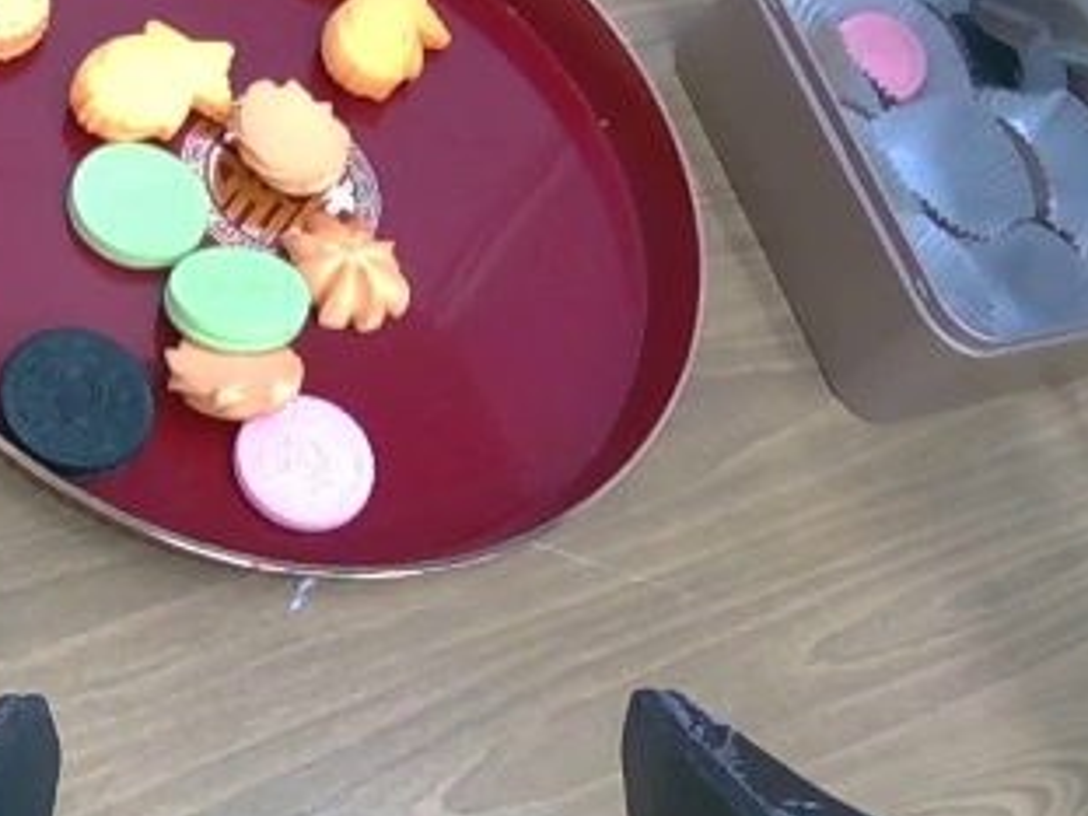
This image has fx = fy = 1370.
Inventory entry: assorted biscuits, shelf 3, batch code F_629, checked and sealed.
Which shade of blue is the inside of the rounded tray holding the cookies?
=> It isn't blue; it's dark red
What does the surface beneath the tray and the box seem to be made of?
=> Wood, or a wood-look material
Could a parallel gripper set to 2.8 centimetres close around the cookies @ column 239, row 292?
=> nope
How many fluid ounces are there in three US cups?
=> There are 24 US fluid ounces in three US cups.
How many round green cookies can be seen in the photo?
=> Two
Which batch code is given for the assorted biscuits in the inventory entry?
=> The batch code for the assorted biscuits is F_629.
